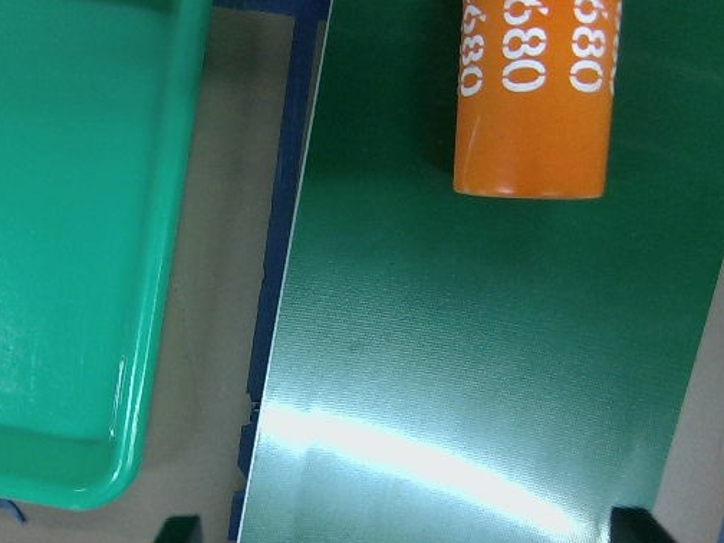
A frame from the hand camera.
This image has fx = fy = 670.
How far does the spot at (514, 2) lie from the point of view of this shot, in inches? around 7.5 inches
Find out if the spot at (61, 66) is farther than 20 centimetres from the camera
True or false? true
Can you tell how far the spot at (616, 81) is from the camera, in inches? around 8.9 inches
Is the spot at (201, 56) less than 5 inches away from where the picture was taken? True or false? false
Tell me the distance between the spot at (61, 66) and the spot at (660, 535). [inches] around 11.0 inches
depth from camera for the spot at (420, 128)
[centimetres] around 22.8 centimetres
